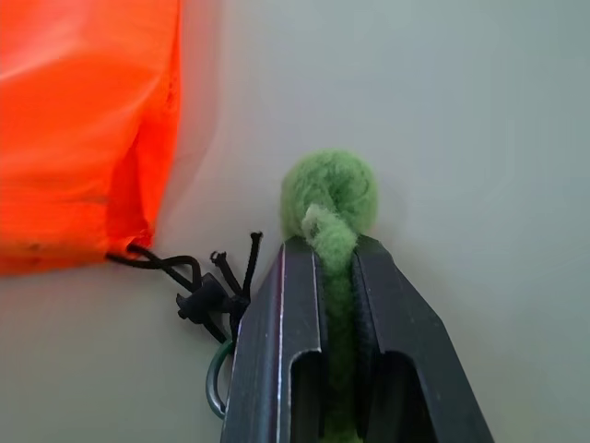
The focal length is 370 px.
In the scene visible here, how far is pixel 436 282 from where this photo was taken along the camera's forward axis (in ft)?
0.325

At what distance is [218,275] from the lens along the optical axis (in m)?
0.103

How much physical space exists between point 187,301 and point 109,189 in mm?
43

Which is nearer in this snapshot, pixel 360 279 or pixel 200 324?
pixel 360 279

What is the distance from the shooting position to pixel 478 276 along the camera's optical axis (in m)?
0.098

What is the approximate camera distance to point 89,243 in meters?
0.105

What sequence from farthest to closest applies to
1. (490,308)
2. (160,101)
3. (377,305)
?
1. (160,101)
2. (490,308)
3. (377,305)

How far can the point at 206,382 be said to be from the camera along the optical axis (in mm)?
90

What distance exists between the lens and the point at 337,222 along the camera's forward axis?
0.274 feet

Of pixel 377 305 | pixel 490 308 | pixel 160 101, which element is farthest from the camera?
pixel 160 101

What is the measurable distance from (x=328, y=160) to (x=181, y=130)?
6.4 cm

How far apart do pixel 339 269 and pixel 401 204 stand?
0.040m

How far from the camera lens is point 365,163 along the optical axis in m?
0.097

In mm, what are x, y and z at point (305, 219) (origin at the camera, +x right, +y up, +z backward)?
(3, 0, -86)

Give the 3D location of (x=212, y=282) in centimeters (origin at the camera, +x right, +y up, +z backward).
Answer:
(-2.2, -1.7, -10.0)

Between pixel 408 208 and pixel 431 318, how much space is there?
5.0cm

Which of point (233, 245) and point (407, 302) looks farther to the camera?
point (233, 245)

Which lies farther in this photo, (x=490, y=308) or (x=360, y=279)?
(x=490, y=308)

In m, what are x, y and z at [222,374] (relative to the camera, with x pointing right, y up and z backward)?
(-0.018, -0.039, -0.092)

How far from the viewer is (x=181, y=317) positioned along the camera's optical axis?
98 millimetres

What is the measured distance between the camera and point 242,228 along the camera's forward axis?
0.353ft

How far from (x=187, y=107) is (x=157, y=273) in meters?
0.064

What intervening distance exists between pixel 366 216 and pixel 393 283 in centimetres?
2.6
